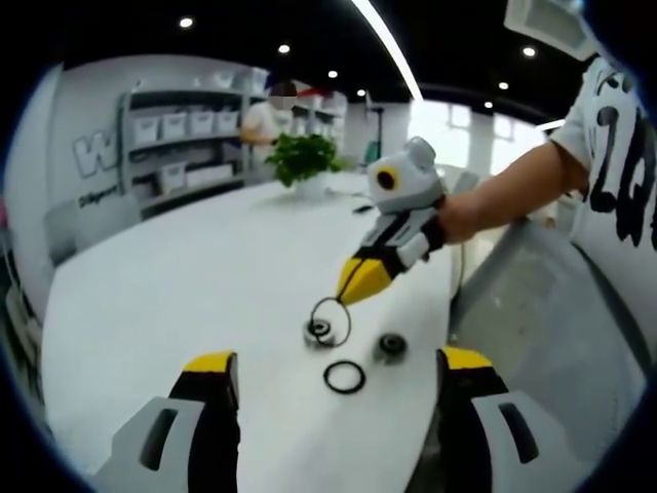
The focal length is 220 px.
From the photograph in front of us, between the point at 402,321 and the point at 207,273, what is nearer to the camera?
the point at 402,321

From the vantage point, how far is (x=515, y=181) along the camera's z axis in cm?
20.9

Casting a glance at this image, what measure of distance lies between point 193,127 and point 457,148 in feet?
16.12

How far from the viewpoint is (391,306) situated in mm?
333

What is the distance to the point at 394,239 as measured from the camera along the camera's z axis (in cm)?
20.9

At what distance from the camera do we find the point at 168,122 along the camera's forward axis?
1.33 m

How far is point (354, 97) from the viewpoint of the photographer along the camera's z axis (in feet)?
14.09

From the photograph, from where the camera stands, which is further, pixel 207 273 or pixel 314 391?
pixel 207 273

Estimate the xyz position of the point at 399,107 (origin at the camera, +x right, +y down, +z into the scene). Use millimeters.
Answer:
(1559, -3473, 4208)

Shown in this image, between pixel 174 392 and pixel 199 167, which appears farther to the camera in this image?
pixel 199 167

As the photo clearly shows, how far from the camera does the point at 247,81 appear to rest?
6.309ft

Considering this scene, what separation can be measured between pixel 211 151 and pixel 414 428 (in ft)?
10.62

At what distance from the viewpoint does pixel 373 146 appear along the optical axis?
6.630 ft

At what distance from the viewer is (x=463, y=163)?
3996 mm

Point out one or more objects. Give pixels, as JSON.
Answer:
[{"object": "loose black rubber ring", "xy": [361, 382]}]

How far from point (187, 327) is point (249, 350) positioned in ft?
0.38

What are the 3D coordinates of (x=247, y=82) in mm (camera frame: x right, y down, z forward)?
(-1068, -2102, 1931)

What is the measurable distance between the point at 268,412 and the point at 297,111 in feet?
13.04
